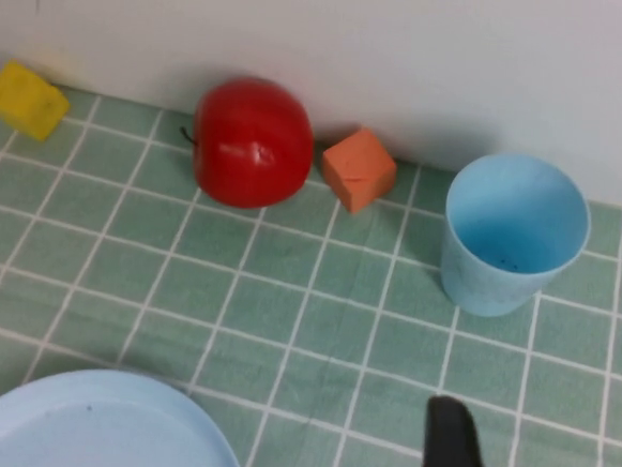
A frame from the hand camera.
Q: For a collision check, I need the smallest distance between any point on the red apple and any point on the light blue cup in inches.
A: 4.0
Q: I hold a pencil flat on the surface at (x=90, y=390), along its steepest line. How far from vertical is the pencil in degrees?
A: 50
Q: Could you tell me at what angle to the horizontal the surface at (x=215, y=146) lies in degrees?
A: 56
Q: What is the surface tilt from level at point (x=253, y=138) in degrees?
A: 38
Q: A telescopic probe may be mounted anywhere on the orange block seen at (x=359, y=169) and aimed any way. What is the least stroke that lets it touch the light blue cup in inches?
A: 2.4
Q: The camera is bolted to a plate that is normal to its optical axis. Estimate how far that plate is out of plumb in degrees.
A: 58
